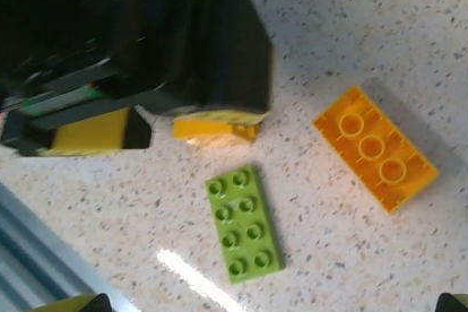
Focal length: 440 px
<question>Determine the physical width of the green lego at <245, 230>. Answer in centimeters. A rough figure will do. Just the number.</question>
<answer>3</answer>
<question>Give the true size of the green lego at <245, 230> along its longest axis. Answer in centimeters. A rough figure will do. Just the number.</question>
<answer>6</answer>
